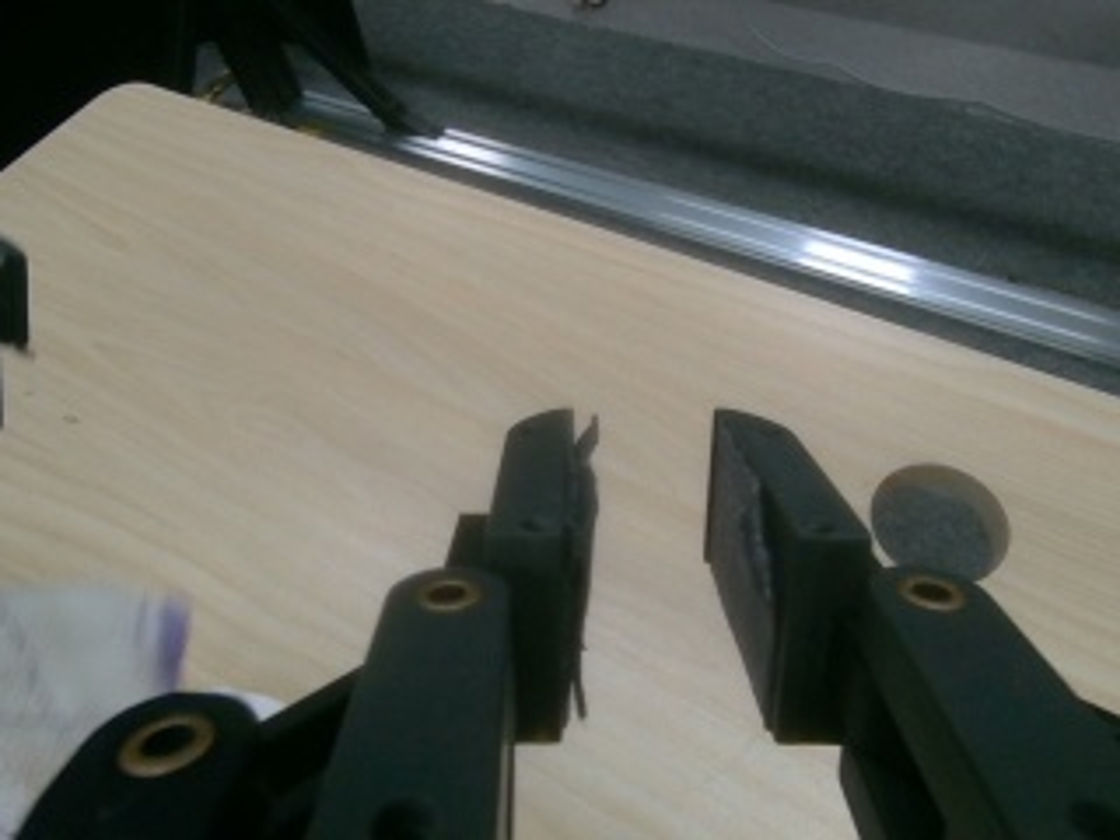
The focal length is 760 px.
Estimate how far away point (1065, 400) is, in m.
0.30
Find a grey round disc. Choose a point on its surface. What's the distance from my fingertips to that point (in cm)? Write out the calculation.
Where the fingertips would meet: pixel (632, 464), depth: about 11.2 cm
Grey round disc: pixel (939, 523), depth: about 29.3 cm
Ahead = object depth - fingertip depth = 29.3 - 11.2 = 18.1 cm
Right of the fingertips: about 13.3 cm
Down from the fingertips: about 3.4 cm
Distance = sqrt(ahead^2 + right^2 + down^2) = sqrt(18.1^2 + 13.3^2 + 3.4^2) = 22.7 cm
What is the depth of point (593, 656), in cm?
27.3
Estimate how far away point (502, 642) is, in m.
0.06
